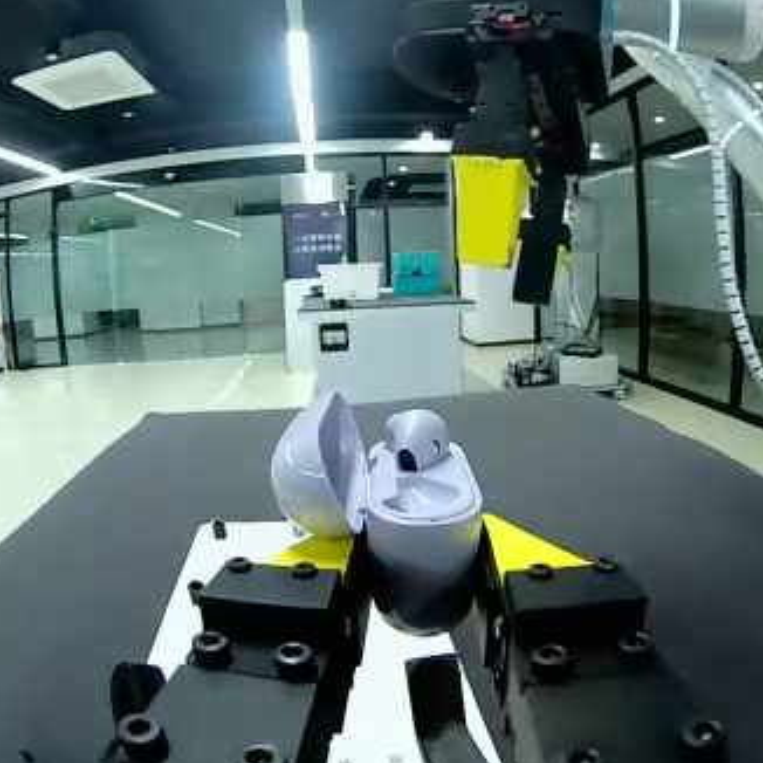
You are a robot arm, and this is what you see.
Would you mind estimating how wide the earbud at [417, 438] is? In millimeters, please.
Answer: Roughly 15 millimeters.
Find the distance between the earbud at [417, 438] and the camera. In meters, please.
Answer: Close to 0.111 meters.
